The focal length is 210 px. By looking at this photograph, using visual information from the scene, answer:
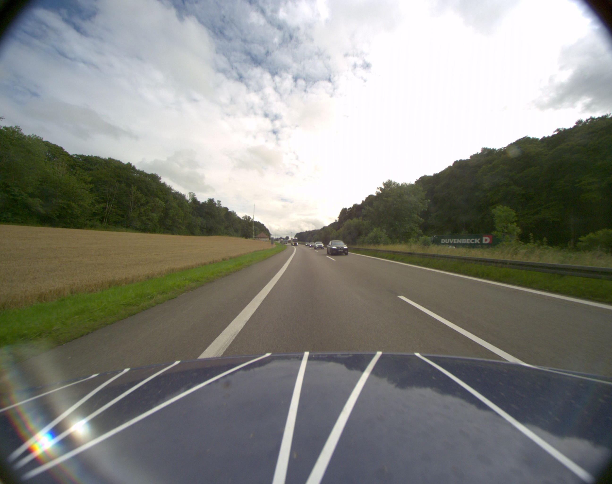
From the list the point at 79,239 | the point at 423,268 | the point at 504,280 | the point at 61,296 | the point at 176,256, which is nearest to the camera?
the point at 504,280

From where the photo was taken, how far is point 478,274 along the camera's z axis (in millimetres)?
8615

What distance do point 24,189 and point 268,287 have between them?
71633 mm

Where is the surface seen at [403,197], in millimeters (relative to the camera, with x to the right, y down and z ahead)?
(15139, -7420, 33942)

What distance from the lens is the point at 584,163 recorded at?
149 feet

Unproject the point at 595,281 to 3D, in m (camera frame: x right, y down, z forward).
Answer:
(7.31, 0.94, 5.45)

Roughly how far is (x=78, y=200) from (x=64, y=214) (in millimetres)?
4455

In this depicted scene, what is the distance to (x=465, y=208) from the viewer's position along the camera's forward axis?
75736 mm

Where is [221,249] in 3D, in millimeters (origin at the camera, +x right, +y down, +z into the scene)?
(-16532, 931, 41631)

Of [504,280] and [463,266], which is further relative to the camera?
[463,266]

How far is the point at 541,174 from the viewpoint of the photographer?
57464 millimetres

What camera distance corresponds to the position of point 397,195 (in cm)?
3405

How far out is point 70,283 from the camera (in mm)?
10182

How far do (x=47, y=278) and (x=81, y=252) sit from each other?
12.3 metres

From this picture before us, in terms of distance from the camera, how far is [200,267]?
65.0 ft

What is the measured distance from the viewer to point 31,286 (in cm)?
922

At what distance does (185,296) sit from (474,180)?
3424 inches

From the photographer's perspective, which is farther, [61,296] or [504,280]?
[61,296]

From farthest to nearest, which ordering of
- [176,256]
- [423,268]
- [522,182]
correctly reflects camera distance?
1. [522,182]
2. [176,256]
3. [423,268]

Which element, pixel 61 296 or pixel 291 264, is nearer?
pixel 61 296

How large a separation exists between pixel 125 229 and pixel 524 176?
389 ft

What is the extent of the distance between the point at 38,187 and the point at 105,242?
40.9 meters

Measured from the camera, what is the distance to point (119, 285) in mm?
11606
